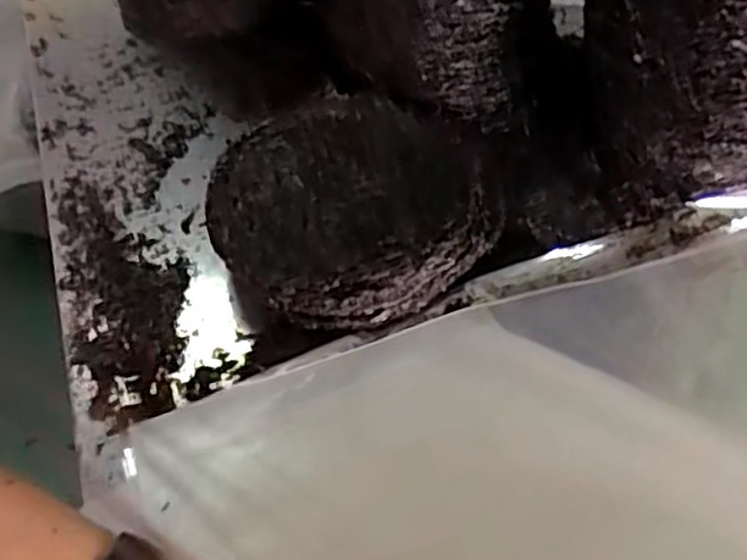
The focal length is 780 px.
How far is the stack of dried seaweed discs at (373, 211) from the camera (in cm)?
60.9
